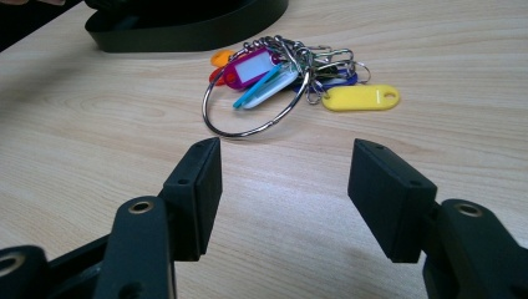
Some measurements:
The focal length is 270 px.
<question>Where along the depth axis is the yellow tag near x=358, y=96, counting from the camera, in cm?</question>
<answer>Roughly 17.6 cm.</answer>
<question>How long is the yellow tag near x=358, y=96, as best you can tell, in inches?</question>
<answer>Roughly 1.8 in.</answer>
